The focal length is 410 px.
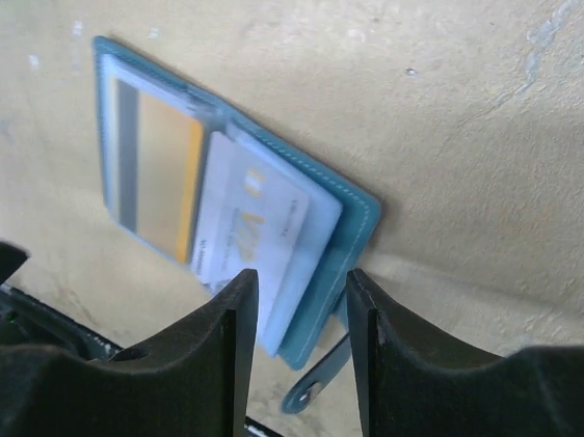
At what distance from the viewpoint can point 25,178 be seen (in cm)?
31.2

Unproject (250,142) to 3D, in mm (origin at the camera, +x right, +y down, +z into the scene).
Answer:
(-16, -29, 160)

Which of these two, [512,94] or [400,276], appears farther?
[400,276]

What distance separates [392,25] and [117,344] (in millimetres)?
331

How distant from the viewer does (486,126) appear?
12.1cm

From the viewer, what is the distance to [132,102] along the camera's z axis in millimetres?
184

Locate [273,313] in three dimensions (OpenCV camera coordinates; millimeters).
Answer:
(-8, 43, 184)

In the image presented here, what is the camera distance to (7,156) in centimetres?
31.4

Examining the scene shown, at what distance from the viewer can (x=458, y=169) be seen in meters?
0.13

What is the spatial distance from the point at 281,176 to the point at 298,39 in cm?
4.8

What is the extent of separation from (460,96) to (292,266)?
0.09 metres

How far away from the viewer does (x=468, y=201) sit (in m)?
0.13

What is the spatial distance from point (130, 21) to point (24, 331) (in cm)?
36.6

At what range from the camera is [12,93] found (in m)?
0.27

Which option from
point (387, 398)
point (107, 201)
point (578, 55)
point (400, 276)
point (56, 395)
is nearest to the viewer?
point (56, 395)

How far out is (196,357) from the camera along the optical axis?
0.07 metres

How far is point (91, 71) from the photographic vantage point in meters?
0.22

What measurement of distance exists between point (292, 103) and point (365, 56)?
34mm

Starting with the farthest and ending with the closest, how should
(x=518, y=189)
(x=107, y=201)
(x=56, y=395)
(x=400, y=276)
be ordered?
1. (x=107, y=201)
2. (x=400, y=276)
3. (x=518, y=189)
4. (x=56, y=395)

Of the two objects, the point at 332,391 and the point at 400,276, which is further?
the point at 332,391

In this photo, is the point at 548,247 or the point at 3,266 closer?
the point at 548,247

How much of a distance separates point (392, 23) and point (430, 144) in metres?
0.04

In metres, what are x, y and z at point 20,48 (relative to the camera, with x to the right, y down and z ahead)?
(-0.159, -0.099, 0.245)
